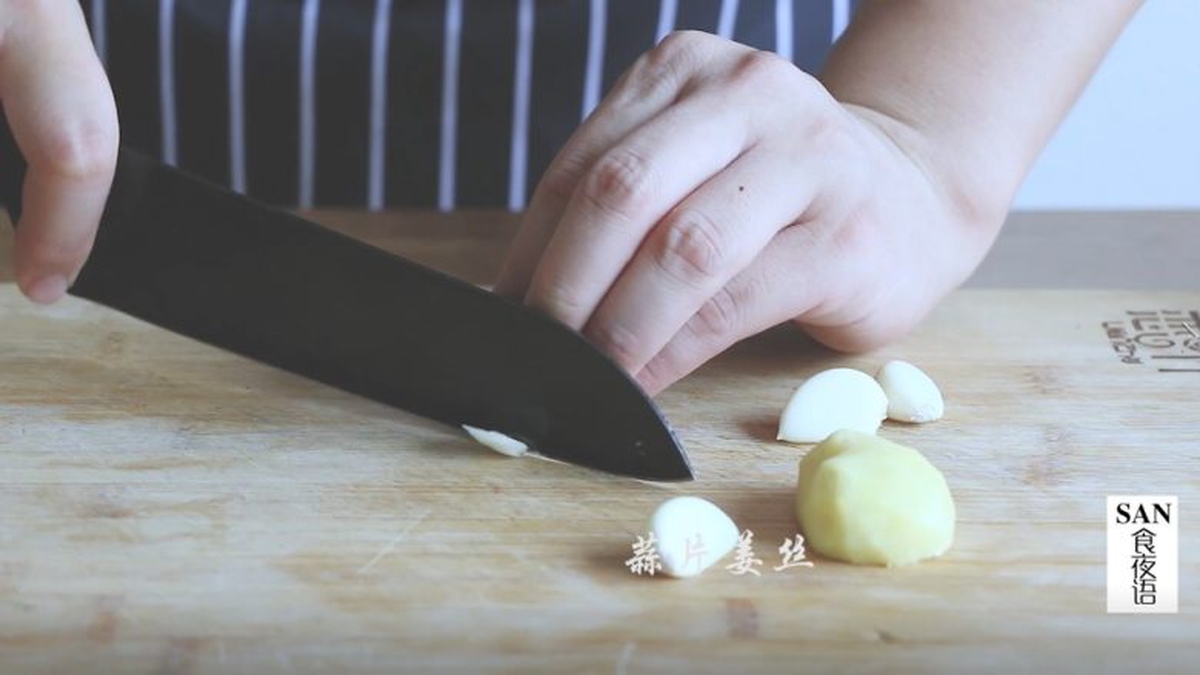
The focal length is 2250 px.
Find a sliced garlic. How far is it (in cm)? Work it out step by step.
Position in the image: (833, 406)
Edges: (779, 423), (882, 391)
Size in the image = sqrt((882 - 779)**2 + (423 - 391)**2) = 108 px
True size ~ 2.5 cm
Distance from the camera = focal length * true size / size in the image = 2250 * 2.5 / 108 = 52.1 cm
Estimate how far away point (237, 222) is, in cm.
51.0
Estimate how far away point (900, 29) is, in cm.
58.1
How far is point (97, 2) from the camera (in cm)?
63.5
